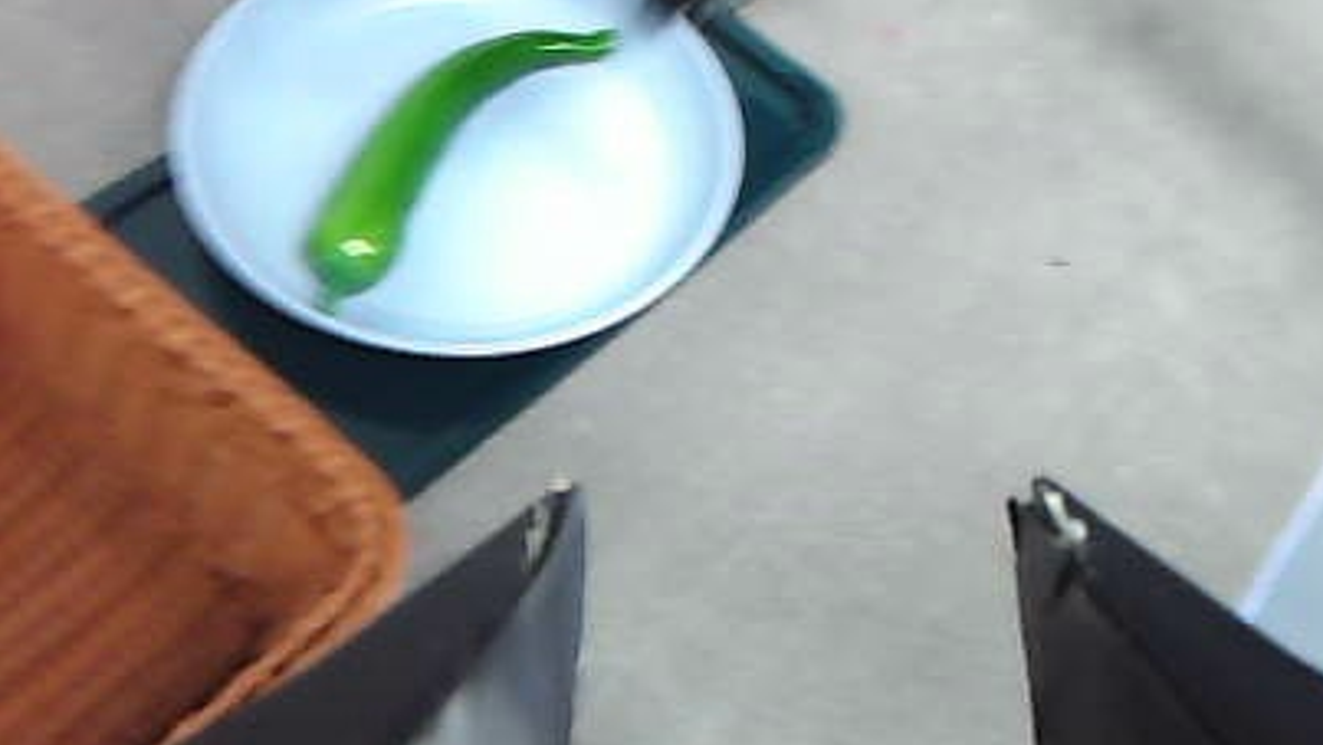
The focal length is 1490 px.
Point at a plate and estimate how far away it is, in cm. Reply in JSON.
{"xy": [579, 195], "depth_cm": 56.7}
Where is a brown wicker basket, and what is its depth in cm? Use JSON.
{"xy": [136, 533], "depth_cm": 45.5}
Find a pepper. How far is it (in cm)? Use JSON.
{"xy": [356, 244], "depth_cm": 50.6}
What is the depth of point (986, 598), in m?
0.498
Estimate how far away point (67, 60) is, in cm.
57.0
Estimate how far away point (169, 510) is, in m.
0.457
